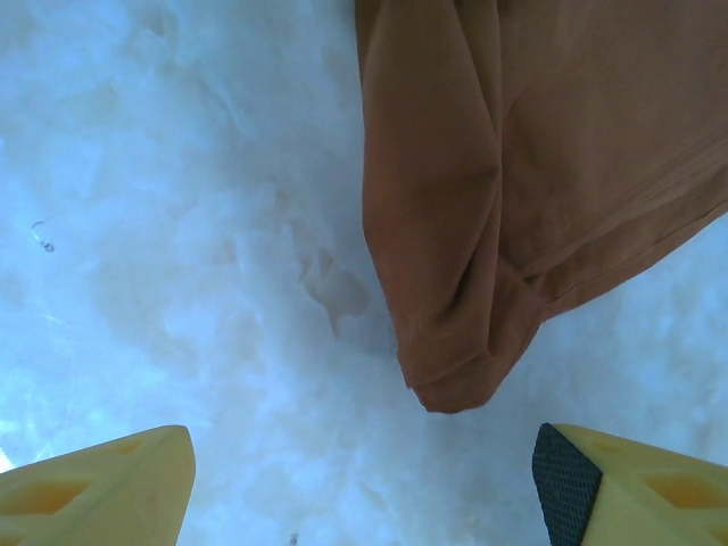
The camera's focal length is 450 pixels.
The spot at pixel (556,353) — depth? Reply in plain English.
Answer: It's about 288 mm away.
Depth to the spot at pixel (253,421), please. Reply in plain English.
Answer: The depth is 215 mm.
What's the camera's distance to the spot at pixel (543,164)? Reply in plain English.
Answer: Estimated at 251 mm.
